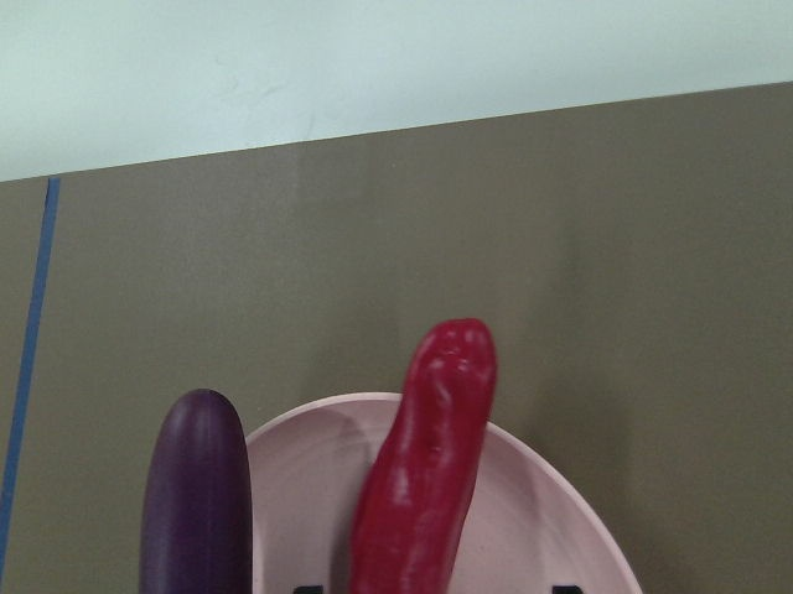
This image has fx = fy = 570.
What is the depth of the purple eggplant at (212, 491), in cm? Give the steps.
Physical size ~ 3.7 cm
Endpoints: (145, 491), (250, 491)
Size in pixels = 250 - 145 = 105 px
Depth = focal length * physical size / size in pixels = 570 * 3.7 / 105 = 20.1 cm
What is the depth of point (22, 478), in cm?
32.6
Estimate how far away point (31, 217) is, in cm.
36.1
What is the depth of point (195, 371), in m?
0.30
